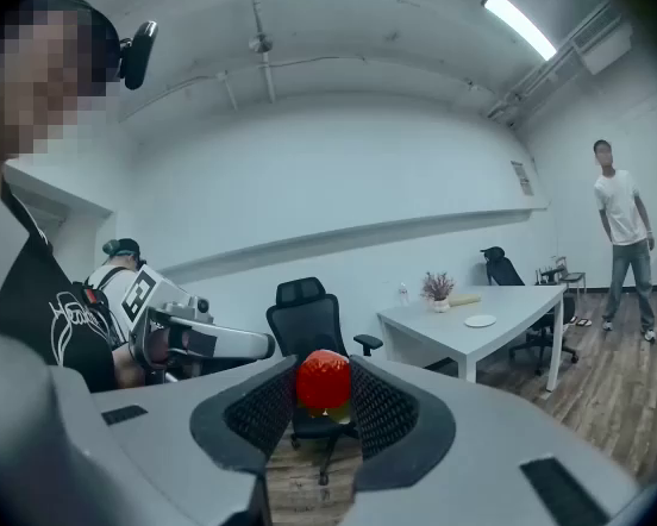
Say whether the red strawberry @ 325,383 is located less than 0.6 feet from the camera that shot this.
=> yes
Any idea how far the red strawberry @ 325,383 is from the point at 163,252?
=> 6.1 feet
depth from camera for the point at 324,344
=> 3.9 feet
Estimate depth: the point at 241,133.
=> 4.6 feet
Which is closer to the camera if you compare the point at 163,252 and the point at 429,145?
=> the point at 163,252
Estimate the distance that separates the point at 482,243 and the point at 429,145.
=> 4.0 feet
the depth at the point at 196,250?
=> 4.2 feet
